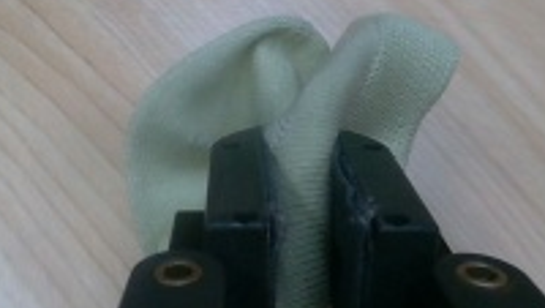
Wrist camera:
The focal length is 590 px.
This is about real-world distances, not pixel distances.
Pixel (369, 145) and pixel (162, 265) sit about 4 cm from each other.
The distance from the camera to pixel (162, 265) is 7 cm.
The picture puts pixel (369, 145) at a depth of 10 cm.
